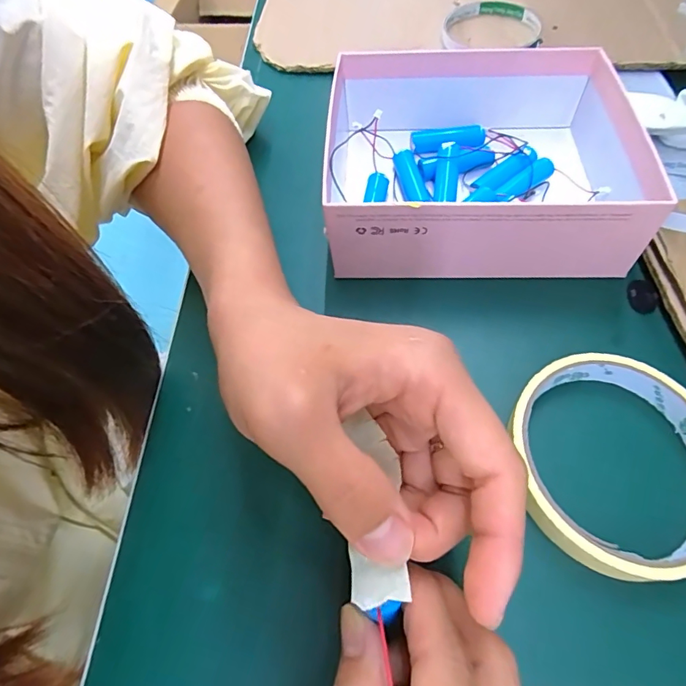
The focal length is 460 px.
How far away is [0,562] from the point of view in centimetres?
20.2

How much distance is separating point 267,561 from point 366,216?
15.6cm

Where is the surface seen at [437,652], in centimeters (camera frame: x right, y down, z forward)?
(2.7, 8.6, 13.5)

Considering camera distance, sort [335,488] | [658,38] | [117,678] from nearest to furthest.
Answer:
[335,488]
[117,678]
[658,38]

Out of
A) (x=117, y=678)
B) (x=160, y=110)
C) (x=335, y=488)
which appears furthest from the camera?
(x=160, y=110)

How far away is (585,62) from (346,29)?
0.701 metres

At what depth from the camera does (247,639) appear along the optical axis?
188 mm

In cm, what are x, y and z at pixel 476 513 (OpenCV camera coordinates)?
(3.8, 4.8, 13.2)

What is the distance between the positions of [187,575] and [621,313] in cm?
24.1

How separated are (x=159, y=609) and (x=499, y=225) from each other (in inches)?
8.62

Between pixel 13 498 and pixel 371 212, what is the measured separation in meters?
0.201

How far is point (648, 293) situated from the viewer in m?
0.235

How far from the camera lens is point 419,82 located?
285 millimetres

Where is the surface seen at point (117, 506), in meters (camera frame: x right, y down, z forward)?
(-0.154, 0.110, 0.339)

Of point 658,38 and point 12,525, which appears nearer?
point 12,525

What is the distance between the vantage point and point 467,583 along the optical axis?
0.421 feet

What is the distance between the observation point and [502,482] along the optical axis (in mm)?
128

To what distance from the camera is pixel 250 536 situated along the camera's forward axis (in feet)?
0.665

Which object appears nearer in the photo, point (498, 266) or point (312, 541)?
point (312, 541)

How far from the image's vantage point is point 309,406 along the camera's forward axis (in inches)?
5.01

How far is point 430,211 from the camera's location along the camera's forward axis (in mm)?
209

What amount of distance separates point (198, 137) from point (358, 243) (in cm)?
10.1
